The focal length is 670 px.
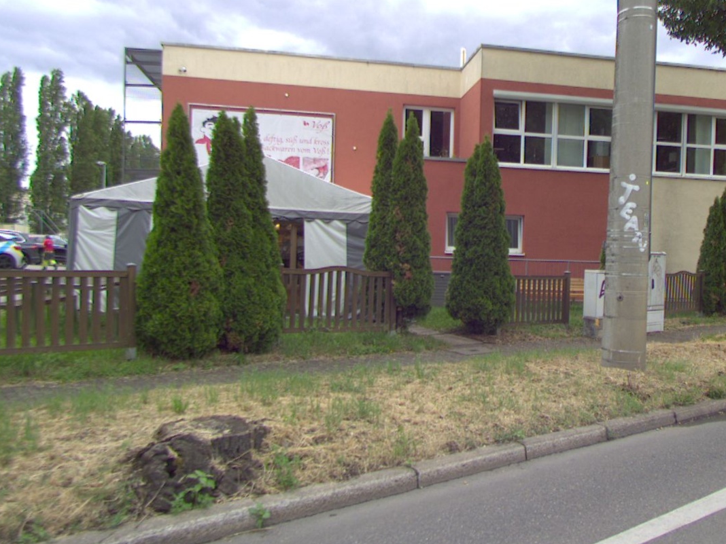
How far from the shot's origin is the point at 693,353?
9.31 meters

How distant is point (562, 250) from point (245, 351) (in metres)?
12.0

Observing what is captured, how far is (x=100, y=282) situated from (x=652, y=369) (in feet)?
25.0

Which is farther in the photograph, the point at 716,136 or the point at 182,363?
the point at 716,136

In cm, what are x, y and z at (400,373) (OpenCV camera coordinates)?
(41, 108, 746)

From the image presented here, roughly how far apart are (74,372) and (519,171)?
13531 millimetres

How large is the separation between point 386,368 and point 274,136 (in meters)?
14.0

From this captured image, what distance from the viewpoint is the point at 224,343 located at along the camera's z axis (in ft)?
31.2

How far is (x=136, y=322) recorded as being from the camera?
8562 millimetres

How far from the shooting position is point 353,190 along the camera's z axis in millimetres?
12588

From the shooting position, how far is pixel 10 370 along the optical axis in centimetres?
776

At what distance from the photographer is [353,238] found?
12545 mm

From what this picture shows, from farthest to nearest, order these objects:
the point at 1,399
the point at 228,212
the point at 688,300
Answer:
the point at 688,300
the point at 228,212
the point at 1,399

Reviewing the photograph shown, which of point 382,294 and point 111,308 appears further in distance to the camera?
point 382,294

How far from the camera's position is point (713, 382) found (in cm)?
743

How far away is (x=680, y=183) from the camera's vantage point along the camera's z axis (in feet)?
61.9

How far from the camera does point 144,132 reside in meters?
20.1

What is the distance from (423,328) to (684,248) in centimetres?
1099

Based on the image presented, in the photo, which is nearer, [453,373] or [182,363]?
[453,373]

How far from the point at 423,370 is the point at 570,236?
12.4 metres

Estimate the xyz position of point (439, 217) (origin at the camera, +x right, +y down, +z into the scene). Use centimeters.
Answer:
(210, -143, 1835)

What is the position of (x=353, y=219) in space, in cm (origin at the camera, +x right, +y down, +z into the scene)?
(-14, -92, 1253)

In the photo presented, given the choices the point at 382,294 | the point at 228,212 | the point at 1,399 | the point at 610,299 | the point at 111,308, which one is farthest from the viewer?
the point at 382,294
